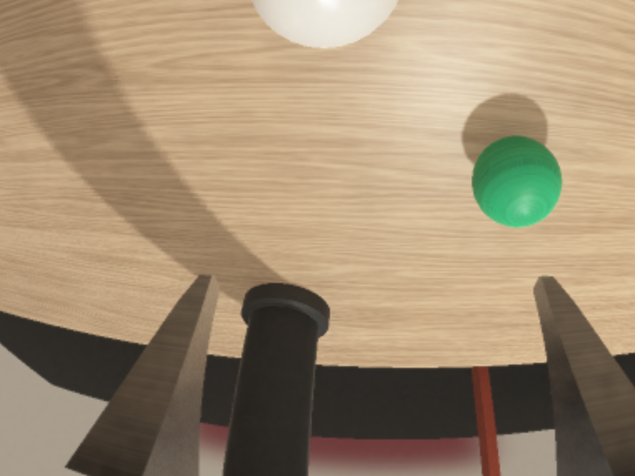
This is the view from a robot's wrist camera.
The depth of pixel (117, 337) is 56 centimetres.
The image puts pixel (74, 325) at a depth of 57 centimetres.
The distance from the camera to pixel (80, 308) exceeds that to pixel (524, 253) by 20 centimetres.
Taking depth into account, pixel (80, 308) and pixel (499, 232) are 54 centimetres apart.
The distance between the lens and pixel (384, 323) is 43 centimetres.
Along the camera's viewing axis, pixel (499, 232) is 30 centimetres out.
Pixel (477, 242) sits 31 centimetres from the camera.
